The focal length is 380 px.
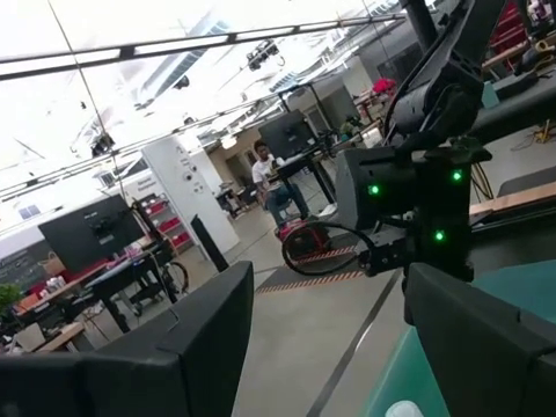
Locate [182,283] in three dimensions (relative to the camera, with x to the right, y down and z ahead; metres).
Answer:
(-0.841, 0.663, 3.364)

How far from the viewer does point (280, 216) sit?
407.1 cm

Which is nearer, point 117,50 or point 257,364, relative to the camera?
point 257,364

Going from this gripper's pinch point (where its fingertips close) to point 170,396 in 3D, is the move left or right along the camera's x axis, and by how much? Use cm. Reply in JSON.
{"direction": "left", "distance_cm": 3.1}

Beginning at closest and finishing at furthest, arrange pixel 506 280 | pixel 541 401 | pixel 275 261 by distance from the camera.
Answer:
pixel 541 401, pixel 506 280, pixel 275 261

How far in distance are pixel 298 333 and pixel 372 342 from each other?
2.295 ft

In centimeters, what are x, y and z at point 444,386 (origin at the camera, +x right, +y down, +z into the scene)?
(3.9, 4.1, 8.4)

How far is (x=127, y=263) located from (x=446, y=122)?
2.951 metres

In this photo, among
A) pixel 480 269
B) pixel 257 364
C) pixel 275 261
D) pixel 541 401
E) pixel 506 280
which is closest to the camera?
pixel 541 401

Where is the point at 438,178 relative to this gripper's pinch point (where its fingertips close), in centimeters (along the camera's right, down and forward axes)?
(13.3, -4.7, 23.1)

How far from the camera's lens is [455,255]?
1.176ft

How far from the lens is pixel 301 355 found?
7.127ft

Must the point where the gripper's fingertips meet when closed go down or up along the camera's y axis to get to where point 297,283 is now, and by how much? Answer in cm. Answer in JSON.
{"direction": "down", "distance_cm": 64.3}

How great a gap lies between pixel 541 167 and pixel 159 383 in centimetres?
343.0

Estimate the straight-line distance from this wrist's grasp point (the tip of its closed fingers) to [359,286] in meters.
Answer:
2.568

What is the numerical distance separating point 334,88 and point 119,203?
3.085 meters

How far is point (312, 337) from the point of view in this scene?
228.9cm

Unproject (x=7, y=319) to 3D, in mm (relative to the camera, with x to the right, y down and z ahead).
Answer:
(-1788, 734, 2554)

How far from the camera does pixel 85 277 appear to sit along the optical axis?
2.840 m

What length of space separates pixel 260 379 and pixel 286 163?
7.012ft

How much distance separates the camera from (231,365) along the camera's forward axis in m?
0.083

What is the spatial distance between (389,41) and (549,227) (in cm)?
474.1

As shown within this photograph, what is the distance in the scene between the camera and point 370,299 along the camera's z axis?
2324 millimetres

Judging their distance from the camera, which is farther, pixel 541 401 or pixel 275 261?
pixel 275 261

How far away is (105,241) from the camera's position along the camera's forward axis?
2.784 meters

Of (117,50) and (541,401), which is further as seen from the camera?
(117,50)

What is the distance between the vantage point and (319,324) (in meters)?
2.398
